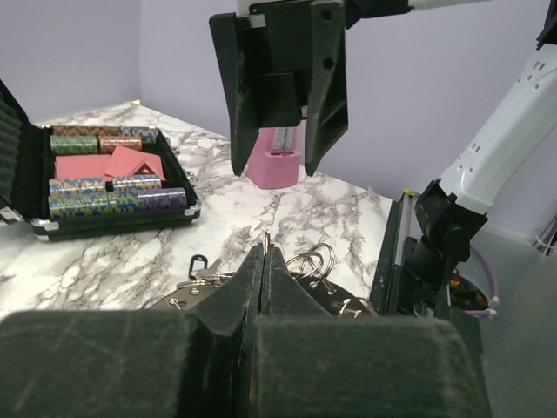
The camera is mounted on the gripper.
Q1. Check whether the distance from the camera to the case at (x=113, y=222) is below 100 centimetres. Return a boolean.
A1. True

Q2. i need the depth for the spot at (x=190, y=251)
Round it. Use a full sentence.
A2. Relative to the camera, the spot at (x=190, y=251) sits at a depth of 47 centimetres.

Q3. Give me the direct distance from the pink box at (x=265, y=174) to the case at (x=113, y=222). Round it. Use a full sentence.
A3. The distance of the pink box at (x=265, y=174) from the case at (x=113, y=222) is about 29 centimetres.

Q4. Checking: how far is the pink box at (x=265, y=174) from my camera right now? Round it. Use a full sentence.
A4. The range from the camera to the pink box at (x=265, y=174) is 65 centimetres.

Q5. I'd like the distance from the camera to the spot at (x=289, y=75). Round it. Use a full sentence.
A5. Seen from the camera, the spot at (x=289, y=75) lies at a depth of 28 centimetres.

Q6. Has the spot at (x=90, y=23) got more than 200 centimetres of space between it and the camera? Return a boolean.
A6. False

